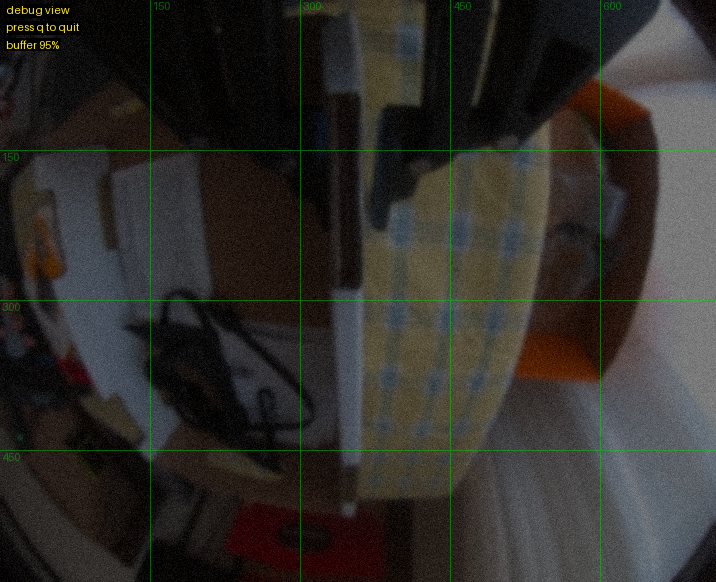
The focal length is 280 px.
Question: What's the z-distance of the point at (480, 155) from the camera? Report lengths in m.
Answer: 0.116 m.

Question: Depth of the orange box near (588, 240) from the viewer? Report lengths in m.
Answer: Estimated at 0.221 m.

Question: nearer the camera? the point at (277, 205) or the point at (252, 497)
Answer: The nearer one is the point at (277, 205).

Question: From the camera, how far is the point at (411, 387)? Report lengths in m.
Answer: It's about 0.174 m away.

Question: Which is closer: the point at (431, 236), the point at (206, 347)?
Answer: Pretty sure it's the point at (431, 236).

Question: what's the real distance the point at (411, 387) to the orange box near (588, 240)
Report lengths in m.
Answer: It comes to 0.242 m.

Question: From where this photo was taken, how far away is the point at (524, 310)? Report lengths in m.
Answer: It's roughly 0.148 m from the lens.

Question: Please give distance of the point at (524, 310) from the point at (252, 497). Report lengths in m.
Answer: 0.225 m or so.

